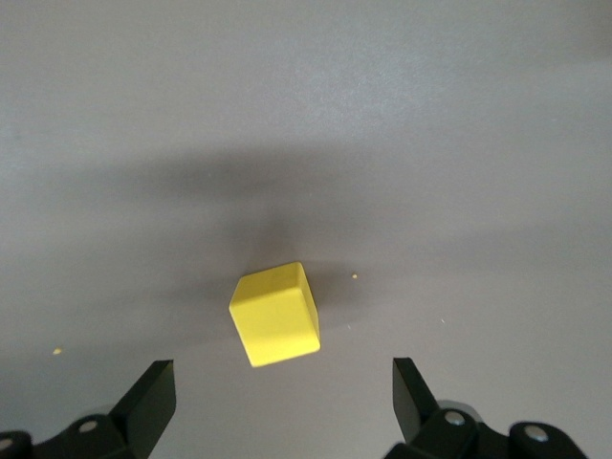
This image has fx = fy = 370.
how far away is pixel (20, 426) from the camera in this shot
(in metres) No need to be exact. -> Depth: 0.32 metres.
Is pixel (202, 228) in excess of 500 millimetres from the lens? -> No.
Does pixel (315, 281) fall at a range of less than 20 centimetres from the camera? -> No.
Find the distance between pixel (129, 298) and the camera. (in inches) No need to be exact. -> Roughly 11 inches from the viewpoint.
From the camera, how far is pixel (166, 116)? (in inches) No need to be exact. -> It's roughly 10 inches from the lens.
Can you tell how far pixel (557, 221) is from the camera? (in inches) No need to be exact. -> Its depth is about 11 inches.
